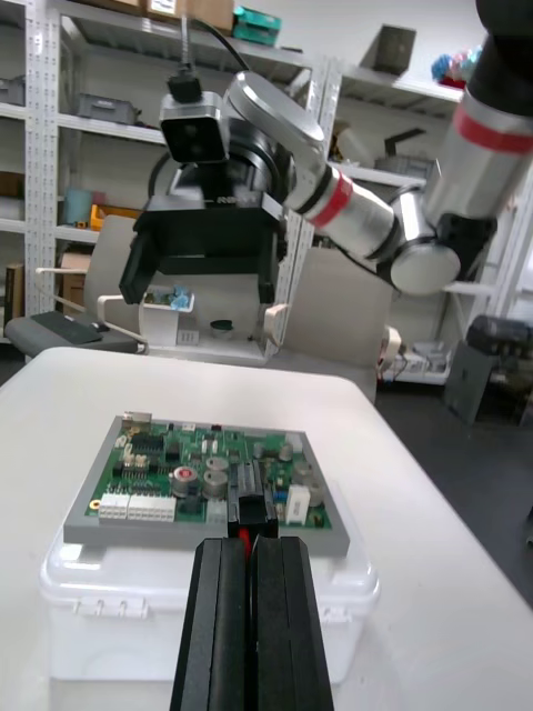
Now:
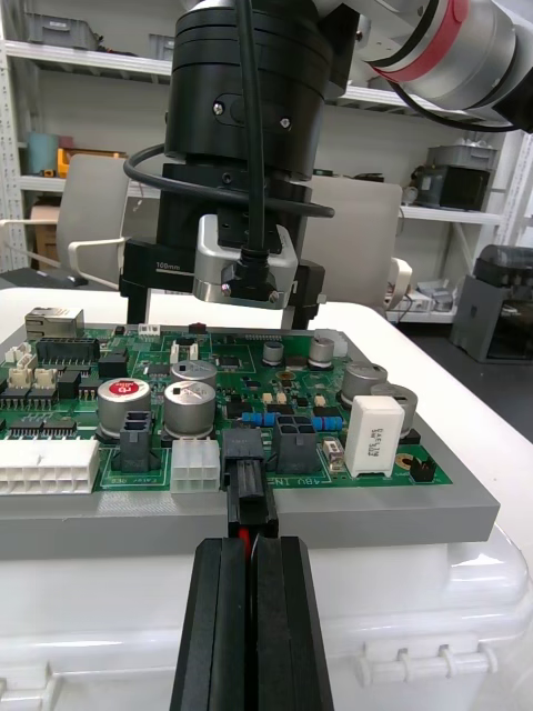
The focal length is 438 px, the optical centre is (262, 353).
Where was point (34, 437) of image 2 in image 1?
[142, 492]
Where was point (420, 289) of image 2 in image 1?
[416, 349]
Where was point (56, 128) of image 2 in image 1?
[91, 184]
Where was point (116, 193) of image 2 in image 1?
hidden
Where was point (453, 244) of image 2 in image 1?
[449, 310]
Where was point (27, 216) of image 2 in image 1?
[58, 262]
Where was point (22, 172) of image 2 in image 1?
[58, 222]
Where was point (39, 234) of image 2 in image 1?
[67, 280]
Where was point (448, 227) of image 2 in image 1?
[444, 294]
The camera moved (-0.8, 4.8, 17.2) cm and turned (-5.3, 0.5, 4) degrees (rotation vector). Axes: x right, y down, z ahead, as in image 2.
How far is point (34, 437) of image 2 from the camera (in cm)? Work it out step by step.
In image 1: (142, 492)
Lens distortion: small
With the camera's turn undone = (142, 492) rotated by (5.3, -0.5, -4) degrees = (149, 457)
Shift in x = 149 − 34 = 115 px
Pixels from centre = 149 − 262 = -113 px
Depth = (focal length × move right − pixels from centre × move ahead) / shift = (438 × (-0.8) − (-113) × 17.2) / 115 = (-350.4 − (-1943.6)) / 115 = 1593.2 / 115 = 13.9 cm
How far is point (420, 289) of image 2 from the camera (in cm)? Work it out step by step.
In image 1: (416, 349)
Lens distortion: small
With the camera's turn undone = (416, 349) rotated by (5.3, -0.5, -4) degrees = (411, 298)
Shift in x = 411 − 420 = -9 px, too small to triangulate
Estimated depth ≈ 299.8 cm
